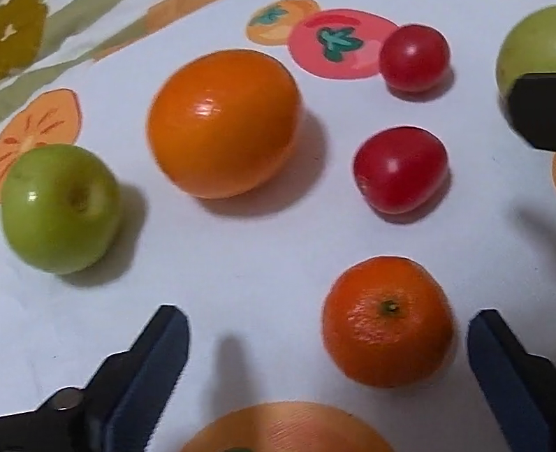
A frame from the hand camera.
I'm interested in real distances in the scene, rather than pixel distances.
Going straight from the point at (411, 383) to the point at (332, 228) covers 6.6 cm.
The point at (497, 271) has a depth from the camera of 13.4 cm.
Between the point at (520, 450) and the point at (554, 25), the one lying at greater depth is the point at (554, 25).
The estimated depth of the point at (332, 228) from the camera is 15.8 cm.
Along the camera's viewing axis, the point at (411, 383) is 11.3 cm out.
